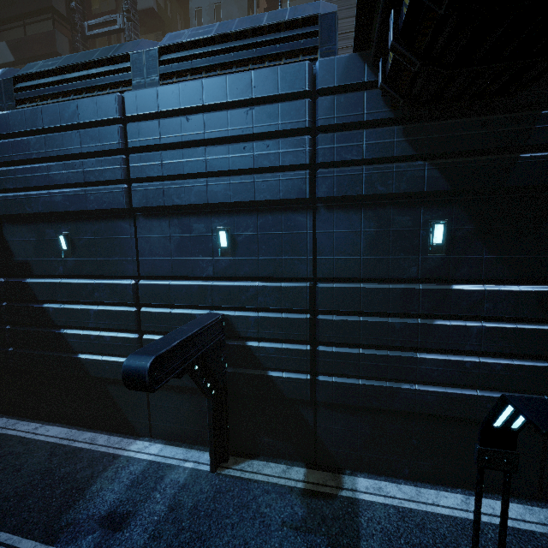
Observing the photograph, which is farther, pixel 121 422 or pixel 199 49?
pixel 121 422

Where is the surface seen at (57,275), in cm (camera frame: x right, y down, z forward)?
(-829, 5, 1050)

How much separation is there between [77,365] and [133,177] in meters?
7.23

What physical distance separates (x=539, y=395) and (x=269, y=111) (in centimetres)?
1032

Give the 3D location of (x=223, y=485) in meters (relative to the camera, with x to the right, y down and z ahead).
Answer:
(-1.48, 6.27, 8.11)

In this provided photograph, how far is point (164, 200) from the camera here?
341 inches

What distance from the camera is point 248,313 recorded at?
27.9ft

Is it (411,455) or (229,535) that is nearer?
(229,535)

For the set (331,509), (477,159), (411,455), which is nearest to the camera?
(477,159)

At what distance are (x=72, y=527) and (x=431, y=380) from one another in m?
10.1

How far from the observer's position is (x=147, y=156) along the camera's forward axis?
8617mm

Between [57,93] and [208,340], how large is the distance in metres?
10.3

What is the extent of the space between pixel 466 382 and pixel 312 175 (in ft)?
22.9

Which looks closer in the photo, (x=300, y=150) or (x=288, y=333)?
(x=300, y=150)

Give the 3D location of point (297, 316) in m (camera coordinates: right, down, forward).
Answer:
(0.70, 1.26, 8.14)

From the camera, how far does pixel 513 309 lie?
6.84 m

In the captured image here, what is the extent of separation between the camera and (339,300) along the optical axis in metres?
7.79

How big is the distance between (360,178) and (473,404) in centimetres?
674

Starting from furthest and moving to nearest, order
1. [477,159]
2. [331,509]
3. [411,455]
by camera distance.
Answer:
[411,455], [331,509], [477,159]

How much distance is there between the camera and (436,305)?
7.23 m

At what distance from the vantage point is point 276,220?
814 centimetres

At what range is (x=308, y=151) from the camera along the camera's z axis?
752 cm

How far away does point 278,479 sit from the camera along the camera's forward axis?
326 inches
